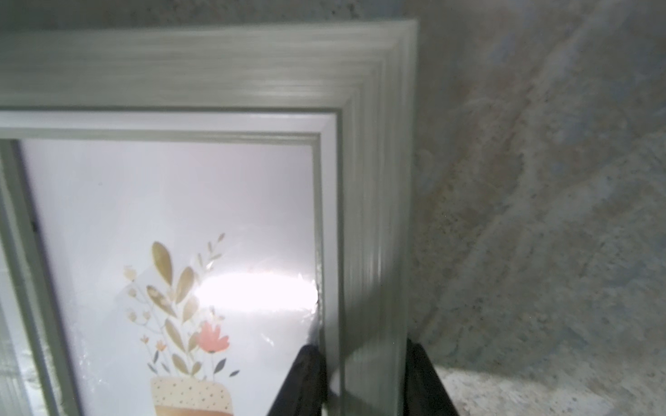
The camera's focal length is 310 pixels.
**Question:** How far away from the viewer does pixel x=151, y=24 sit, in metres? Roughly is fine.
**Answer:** 0.08 metres.

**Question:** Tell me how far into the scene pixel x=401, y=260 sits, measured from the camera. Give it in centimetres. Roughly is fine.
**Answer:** 8 centimetres.

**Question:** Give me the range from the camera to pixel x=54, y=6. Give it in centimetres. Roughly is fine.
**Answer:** 9 centimetres.

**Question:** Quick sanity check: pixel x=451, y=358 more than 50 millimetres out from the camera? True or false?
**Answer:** True.

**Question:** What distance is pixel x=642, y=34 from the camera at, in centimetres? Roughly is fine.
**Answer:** 6 centimetres.

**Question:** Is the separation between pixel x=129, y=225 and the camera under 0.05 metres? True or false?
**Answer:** False.

